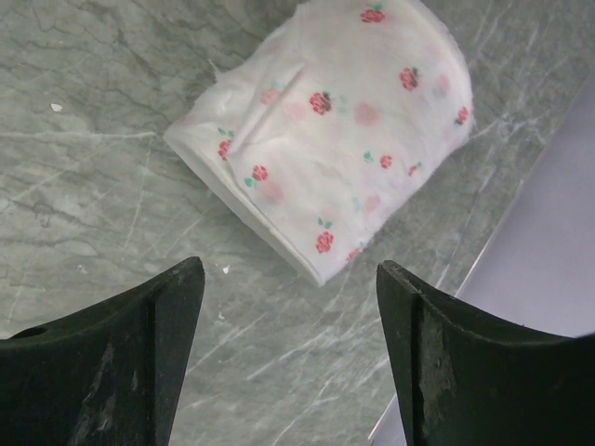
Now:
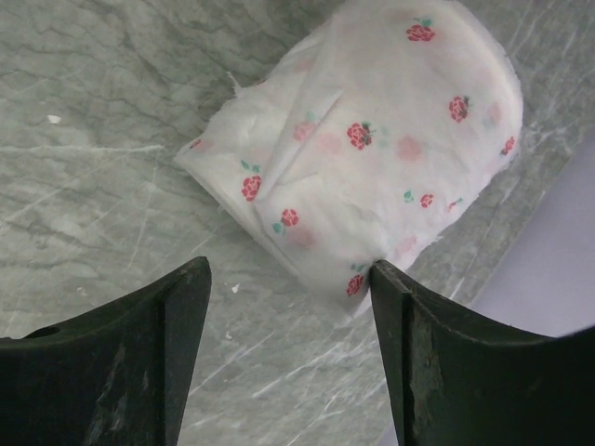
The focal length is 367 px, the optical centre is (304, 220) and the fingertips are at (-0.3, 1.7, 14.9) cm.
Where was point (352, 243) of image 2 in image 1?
[318, 199]
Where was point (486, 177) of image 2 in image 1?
[444, 145]
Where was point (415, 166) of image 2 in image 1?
[372, 130]
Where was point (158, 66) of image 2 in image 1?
[149, 60]
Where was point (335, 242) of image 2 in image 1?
[302, 196]
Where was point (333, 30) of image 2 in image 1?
[297, 16]
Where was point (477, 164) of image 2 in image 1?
[432, 131]
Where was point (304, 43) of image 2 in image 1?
[276, 32]
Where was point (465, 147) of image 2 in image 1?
[418, 113]
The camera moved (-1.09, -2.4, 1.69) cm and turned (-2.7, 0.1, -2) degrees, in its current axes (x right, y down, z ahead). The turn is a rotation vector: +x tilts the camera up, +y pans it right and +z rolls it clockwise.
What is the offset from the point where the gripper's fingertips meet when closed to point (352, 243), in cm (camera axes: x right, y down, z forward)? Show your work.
In image 1: (318, 199)
Lens distortion: small
With the camera's turn undone = (318, 199) rotated by (2.7, -0.1, 2) degrees = (318, 182)
Disparity in y = 182 - 243 = -61 px
Pixels from centre = 182 - 220 = -38 px
Depth = (focal length × move down - pixels from centre × move ahead) / disparity = (367 × (-2.4) - (-38) × 1.69) / (-61) = (-880.8 - (-64.22)) / (-61) = -816.58 / (-61) = 13.4 cm
Right of the camera = (x - centre x) × depth / focal length = (352 - 304) × 13.4 / 367 = 1.8 cm
Down from the camera = (y - centre y) × depth / focal length = (243 - 220) × 13.4 / 367 = 0.8 cm
From the fingertips = (right, down, depth) - fingertips = (1.8, 0.8, 13.4) - (-0.3, 1.7, 14.9) = (2.1, -0.9, -1.5) cm
Between the fingers? maybe
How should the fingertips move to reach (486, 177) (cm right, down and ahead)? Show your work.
In image 1: (444, 145)
Lens distortion: small
With the camera's turn undone = (444, 145) rotated by (2.7, -0.1, 2) degrees = (448, 132)
Disparity in y = 132 - 177 = -45 px
Pixels from centre = 132 - 220 = -88 px
Depth = (focal length × move down - pixels from centre × move ahead) / disparity = (367 × (-2.4) - (-88) × 1.69) / (-45) = (-880.8 - (-148.72)) / (-45) = -732.08 / (-45) = 16.3 cm
Right of the camera = (x - centre x) × depth / focal length = (486 - 304) × 16.3 / 367 = 8.1 cm
Down from the camera = (y - centre y) × depth / focal length = (177 - 220) × 16.3 / 367 = -1.9 cm
From the fingertips = (right, down, depth) - fingertips = (8.1, -1.9, 16.3) - (-0.3, 1.7, 14.9) = (8.4, -3.6, 1.4) cm
Between the fingers? no
